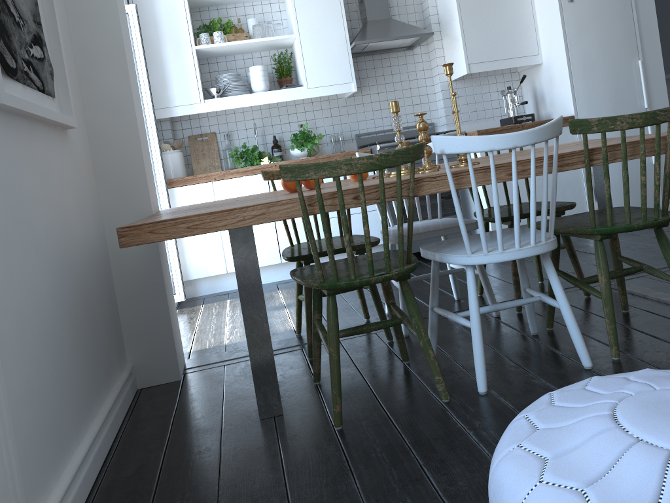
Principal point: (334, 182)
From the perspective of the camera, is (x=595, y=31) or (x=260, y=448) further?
(x=595, y=31)

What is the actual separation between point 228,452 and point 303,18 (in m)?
3.38

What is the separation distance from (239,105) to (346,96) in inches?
37.3

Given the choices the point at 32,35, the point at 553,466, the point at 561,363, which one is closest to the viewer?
the point at 553,466

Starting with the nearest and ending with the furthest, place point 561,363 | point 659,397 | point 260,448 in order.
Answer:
point 659,397 < point 260,448 < point 561,363

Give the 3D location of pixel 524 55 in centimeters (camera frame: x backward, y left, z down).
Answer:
(-456, -150, -101)

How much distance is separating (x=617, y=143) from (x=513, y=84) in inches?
122

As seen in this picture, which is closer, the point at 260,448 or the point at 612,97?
the point at 260,448

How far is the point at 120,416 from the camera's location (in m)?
2.07

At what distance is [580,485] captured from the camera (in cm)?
72

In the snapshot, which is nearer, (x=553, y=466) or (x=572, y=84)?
(x=553, y=466)

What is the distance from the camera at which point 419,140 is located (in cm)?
248

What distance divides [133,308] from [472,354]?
1391mm

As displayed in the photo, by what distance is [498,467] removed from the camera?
0.83 metres

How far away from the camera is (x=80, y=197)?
6.90 feet

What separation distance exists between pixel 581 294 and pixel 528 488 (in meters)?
2.21

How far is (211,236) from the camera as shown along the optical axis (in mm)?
4165

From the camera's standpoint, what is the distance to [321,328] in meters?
2.02

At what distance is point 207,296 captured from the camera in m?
4.17

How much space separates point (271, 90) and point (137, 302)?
2664 millimetres

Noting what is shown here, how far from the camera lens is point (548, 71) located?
453cm

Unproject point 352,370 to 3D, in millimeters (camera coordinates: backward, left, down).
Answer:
(-2239, -67, 728)

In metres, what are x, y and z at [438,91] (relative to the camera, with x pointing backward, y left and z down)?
(-4.89, -0.88, -0.78)
